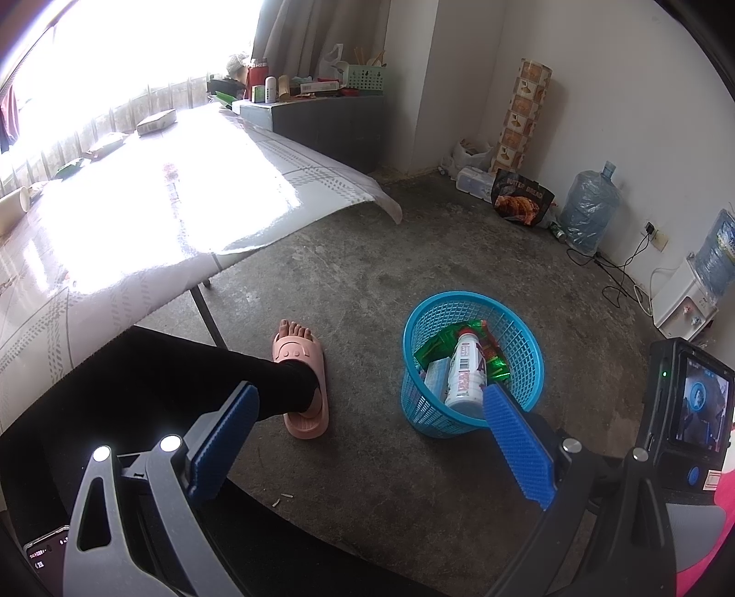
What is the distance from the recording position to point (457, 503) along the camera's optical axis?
42.8 cm

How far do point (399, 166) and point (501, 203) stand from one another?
20.44 inches

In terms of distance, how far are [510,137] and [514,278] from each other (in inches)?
31.51

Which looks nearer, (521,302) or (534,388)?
(534,388)

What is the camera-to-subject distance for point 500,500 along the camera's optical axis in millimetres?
428

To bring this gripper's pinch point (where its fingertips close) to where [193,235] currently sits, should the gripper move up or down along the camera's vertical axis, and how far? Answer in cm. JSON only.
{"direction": "up", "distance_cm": 7.4}

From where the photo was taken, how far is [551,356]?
663 mm

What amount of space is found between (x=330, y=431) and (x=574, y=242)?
1307 mm

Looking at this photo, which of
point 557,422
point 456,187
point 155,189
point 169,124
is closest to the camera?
point 155,189

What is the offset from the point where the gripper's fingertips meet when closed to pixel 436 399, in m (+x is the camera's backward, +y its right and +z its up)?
(-0.224, 0.092, -0.085)

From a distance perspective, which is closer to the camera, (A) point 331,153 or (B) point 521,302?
(B) point 521,302

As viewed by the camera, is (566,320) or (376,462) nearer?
(376,462)

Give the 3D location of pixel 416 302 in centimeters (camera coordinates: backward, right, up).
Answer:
(-74.5, 12.9, 1.9)

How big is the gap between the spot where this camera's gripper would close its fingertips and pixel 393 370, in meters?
0.49

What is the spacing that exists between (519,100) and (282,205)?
1.42 metres

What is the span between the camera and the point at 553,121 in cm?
97.2

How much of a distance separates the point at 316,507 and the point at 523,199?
4.169 feet

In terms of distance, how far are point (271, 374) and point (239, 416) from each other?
0.34m

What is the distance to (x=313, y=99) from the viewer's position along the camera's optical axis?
784mm

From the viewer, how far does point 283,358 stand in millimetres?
525

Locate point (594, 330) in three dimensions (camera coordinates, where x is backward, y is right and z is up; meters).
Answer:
(-0.746, 0.785, -0.072)

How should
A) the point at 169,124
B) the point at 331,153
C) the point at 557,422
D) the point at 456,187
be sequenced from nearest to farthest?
the point at 169,124 → the point at 557,422 → the point at 331,153 → the point at 456,187

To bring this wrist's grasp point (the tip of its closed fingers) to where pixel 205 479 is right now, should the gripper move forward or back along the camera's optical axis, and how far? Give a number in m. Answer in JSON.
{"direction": "back", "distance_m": 0.070}

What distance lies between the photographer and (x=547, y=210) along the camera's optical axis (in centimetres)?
104.4

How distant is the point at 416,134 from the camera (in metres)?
1.11

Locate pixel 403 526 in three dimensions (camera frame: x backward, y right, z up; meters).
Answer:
(-0.399, 0.065, -0.393)

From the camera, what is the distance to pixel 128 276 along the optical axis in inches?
4.17
